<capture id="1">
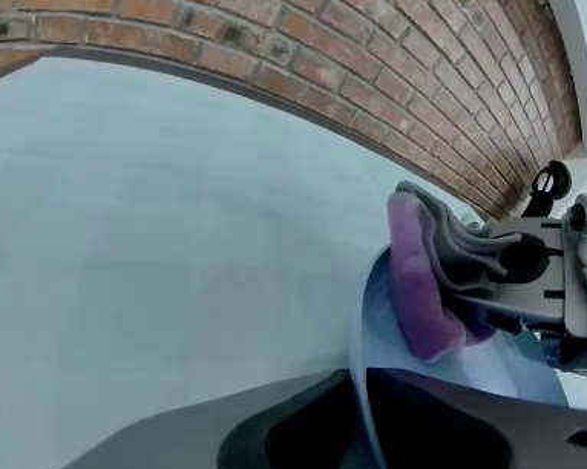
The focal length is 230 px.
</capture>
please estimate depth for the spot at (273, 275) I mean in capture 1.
147mm
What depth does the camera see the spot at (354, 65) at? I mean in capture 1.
441mm
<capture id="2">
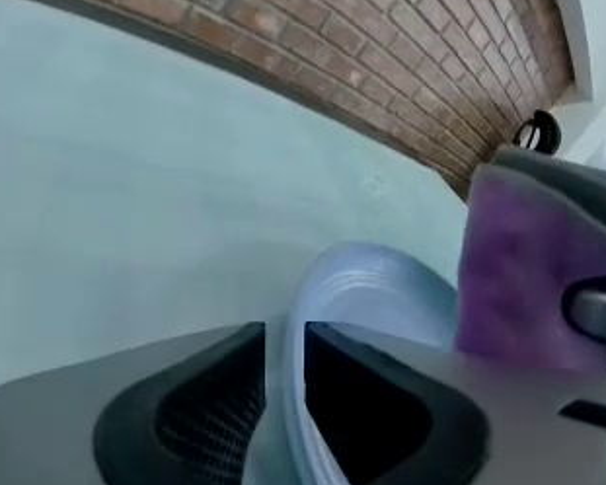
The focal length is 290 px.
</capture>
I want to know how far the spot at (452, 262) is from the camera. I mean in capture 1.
120mm
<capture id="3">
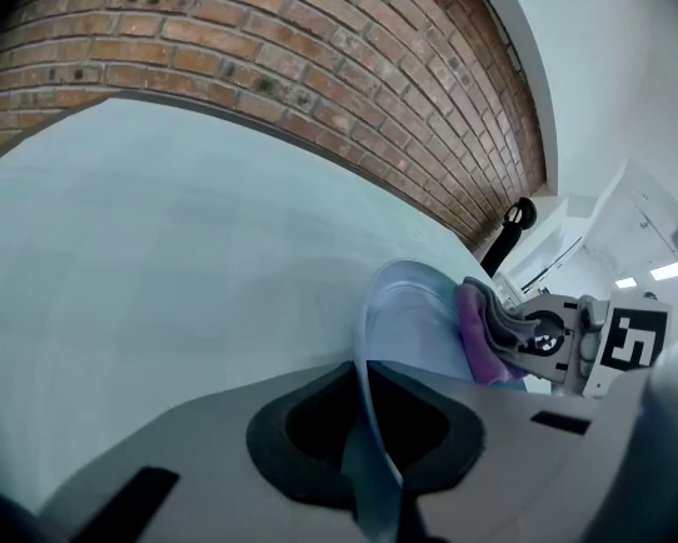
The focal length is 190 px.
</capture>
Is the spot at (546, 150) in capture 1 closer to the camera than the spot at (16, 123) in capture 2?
No
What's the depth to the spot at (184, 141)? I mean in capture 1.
212mm
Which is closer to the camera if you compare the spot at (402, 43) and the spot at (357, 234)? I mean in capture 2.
The spot at (357, 234)
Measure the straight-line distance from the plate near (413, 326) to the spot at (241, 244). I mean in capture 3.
158mm
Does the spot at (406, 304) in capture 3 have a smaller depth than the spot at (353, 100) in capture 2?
Yes
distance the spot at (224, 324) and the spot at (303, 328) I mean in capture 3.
50mm
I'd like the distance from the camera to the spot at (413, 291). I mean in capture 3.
175mm
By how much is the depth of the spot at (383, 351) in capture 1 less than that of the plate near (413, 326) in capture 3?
39mm
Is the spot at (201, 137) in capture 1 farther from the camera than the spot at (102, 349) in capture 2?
Yes
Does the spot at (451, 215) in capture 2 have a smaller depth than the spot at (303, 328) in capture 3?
No
